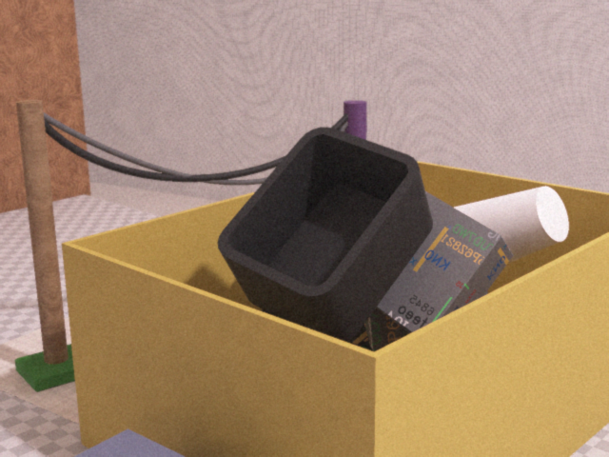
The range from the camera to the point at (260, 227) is 62.4 cm.
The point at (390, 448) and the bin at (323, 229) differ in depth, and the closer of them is the point at (390, 448).
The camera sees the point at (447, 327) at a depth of 49.8 cm.
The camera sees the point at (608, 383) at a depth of 70.0 cm.
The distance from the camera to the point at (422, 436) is 50.0 cm.
